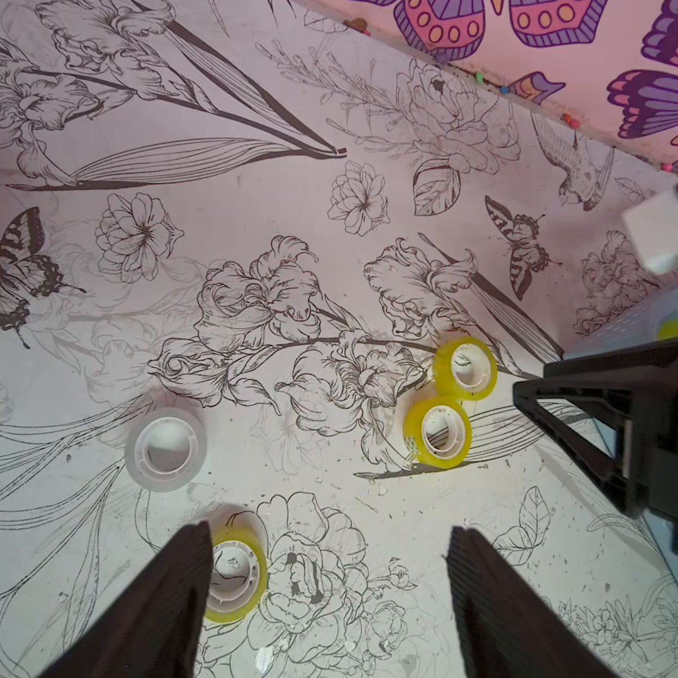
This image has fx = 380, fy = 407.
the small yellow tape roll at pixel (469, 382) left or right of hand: right
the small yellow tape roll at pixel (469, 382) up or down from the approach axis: down
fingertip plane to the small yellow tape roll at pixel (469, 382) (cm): 19.4
